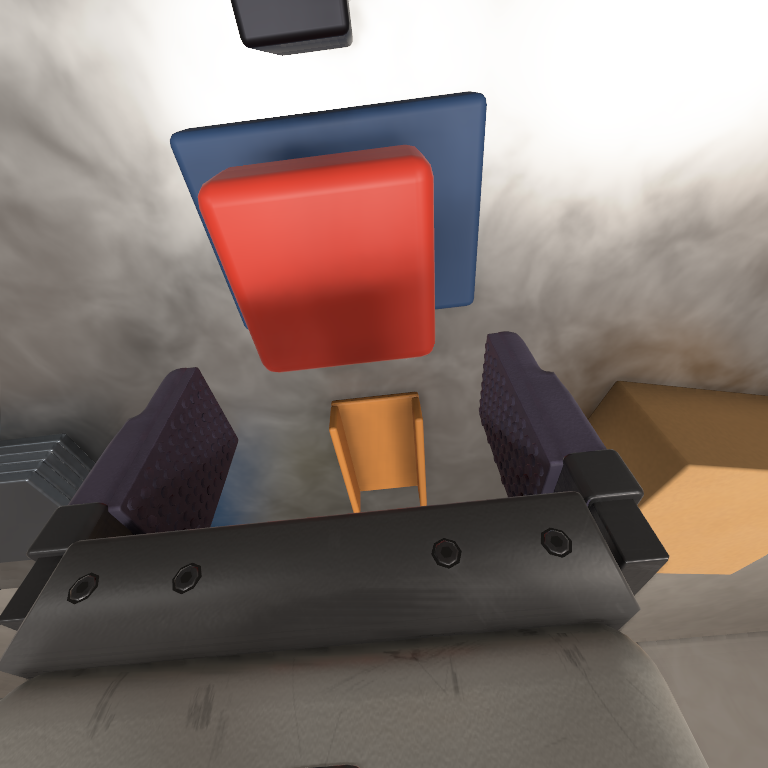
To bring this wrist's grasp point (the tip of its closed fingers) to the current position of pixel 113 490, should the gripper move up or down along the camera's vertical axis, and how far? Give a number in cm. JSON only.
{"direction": "down", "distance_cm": 2.2}

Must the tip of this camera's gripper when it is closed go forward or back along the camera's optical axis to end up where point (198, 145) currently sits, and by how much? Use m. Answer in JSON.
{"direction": "forward", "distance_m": 0.072}

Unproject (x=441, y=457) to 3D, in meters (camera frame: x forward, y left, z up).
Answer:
(0.444, -0.071, -0.090)

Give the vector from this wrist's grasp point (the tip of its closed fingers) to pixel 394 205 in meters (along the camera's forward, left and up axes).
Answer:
(0.004, -0.016, 0.069)

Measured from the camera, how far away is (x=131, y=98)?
211 millimetres

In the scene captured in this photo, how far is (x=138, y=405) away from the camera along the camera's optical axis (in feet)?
1.197

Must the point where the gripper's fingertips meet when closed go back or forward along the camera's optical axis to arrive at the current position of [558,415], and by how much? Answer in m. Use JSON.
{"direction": "back", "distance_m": 0.044}

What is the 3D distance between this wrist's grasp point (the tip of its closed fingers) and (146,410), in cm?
6.2

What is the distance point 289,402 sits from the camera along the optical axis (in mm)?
373

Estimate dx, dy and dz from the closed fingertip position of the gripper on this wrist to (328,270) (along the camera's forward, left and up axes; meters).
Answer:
(0.019, 0.011, 0.050)

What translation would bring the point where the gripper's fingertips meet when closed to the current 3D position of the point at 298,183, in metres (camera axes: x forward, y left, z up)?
(0.000, 0.019, 0.075)

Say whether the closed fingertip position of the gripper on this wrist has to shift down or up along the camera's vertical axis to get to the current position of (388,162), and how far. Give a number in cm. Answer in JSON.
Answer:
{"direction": "up", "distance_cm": 8.2}

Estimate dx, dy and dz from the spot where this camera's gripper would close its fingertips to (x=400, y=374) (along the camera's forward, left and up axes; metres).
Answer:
(0.225, -0.028, 0.012)

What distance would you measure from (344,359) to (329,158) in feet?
0.280

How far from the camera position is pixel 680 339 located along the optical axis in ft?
1.131

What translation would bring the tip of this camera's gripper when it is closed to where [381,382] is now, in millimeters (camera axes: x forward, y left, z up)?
(230, -10, 4)

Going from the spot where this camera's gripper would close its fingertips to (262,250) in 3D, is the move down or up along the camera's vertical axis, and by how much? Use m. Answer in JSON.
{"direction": "up", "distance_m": 0.056}

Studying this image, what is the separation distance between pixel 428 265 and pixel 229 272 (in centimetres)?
8.3

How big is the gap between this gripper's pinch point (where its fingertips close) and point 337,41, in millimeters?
145

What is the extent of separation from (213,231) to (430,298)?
9.2cm
